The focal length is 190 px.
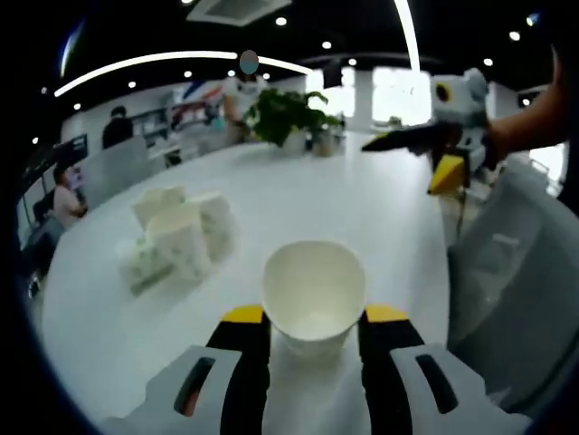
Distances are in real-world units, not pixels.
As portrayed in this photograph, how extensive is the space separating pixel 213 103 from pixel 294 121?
471.8 centimetres

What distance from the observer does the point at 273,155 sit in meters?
0.82

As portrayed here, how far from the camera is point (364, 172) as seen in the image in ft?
1.86

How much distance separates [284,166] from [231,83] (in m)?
1.18

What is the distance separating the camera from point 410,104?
12.613 ft

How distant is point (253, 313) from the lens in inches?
3.66

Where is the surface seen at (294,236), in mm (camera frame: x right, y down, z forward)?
(-21, 20, 294)

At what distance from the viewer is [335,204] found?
0.38 meters

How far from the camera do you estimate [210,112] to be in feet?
12.52

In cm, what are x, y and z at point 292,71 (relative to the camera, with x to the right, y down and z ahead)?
(-50.2, -484.0, 477.3)

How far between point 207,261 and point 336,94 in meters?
5.88

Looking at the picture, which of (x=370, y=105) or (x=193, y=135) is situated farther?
(x=370, y=105)

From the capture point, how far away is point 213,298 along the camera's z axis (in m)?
0.19

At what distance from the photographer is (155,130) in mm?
3136

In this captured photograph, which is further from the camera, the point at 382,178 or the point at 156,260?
the point at 382,178

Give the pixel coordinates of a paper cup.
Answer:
(313, 292)

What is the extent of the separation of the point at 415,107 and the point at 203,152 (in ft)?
16.25

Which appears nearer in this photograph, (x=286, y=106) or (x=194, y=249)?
(x=194, y=249)
